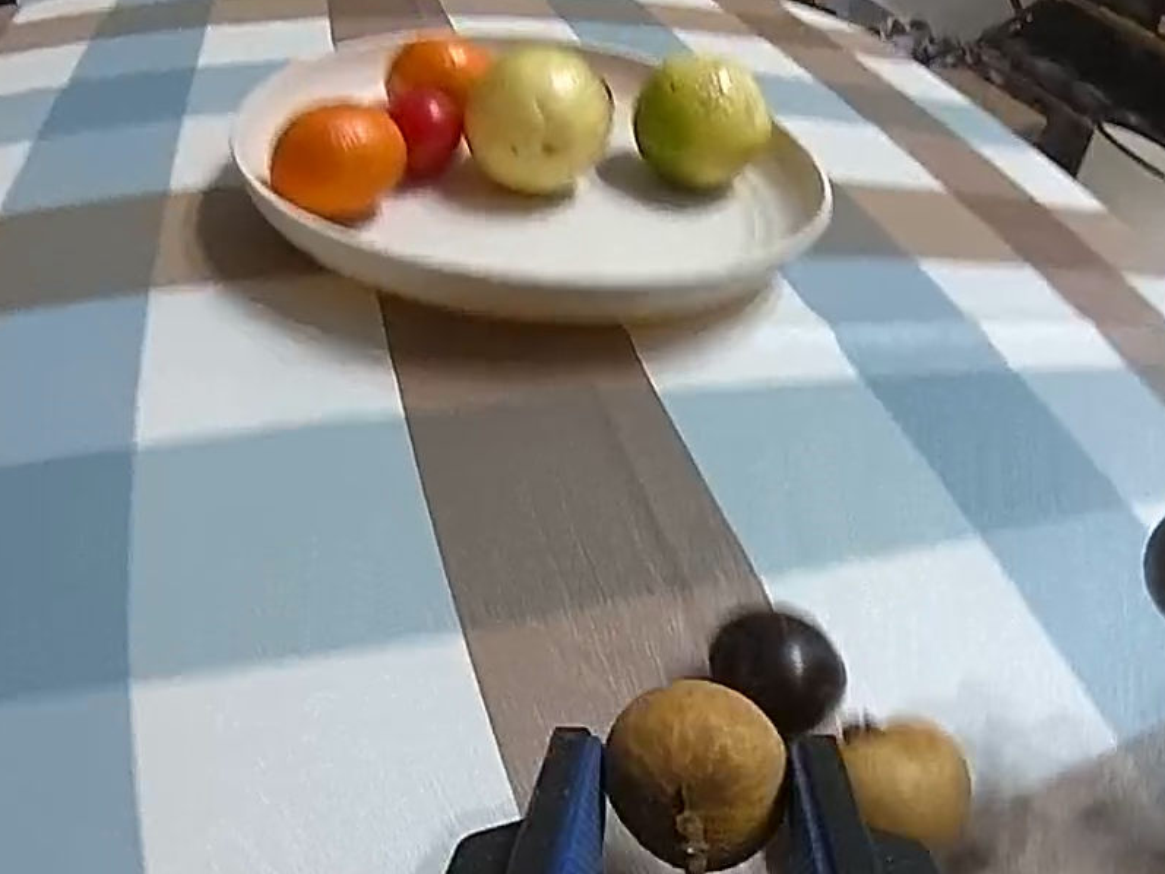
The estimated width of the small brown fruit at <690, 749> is 2.5 centimeters.
